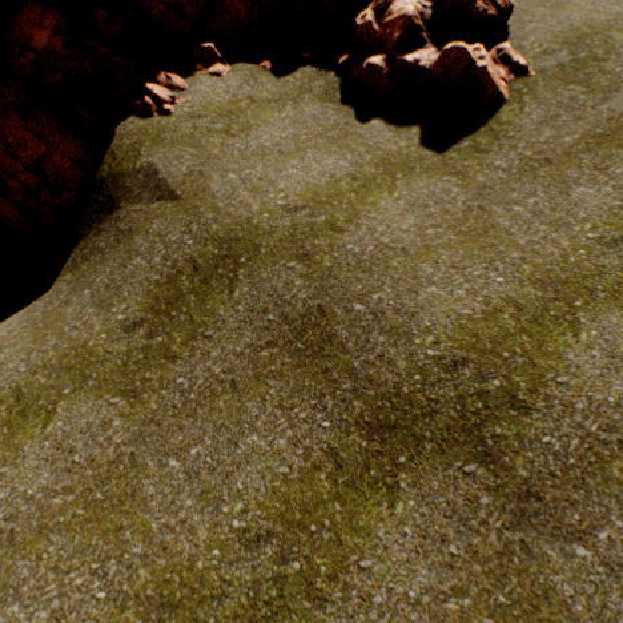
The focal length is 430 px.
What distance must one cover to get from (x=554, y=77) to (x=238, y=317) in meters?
7.13

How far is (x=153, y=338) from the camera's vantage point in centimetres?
593

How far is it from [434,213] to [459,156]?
1484mm

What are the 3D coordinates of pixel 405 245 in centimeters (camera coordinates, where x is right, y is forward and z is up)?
(132, 618, 96)

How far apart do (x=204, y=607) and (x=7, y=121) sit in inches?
334

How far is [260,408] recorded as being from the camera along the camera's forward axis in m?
5.40

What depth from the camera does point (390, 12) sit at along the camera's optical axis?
8.00 meters

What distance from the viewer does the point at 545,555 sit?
459 centimetres

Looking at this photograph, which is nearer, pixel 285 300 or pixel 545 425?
pixel 545 425

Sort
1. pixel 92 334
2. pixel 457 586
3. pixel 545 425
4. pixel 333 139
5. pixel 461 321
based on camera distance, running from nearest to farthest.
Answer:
pixel 457 586
pixel 545 425
pixel 461 321
pixel 92 334
pixel 333 139

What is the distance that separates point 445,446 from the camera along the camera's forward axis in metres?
5.06

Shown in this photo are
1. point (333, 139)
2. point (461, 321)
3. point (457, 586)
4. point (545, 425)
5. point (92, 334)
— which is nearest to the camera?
point (457, 586)

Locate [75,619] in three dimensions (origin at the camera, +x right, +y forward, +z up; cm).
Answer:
(-246, 442, -317)

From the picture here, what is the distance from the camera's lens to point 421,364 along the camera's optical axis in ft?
17.6

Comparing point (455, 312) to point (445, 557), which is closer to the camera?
point (445, 557)

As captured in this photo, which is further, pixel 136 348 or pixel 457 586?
pixel 136 348

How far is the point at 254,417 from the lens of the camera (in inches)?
211

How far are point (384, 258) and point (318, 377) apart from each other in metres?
1.91

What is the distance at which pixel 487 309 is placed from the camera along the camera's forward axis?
567 cm

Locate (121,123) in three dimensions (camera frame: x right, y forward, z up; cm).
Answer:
(-370, 782, 367)

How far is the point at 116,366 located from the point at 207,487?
2.11 m

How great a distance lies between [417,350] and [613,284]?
2.73 metres

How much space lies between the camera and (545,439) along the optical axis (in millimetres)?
4968
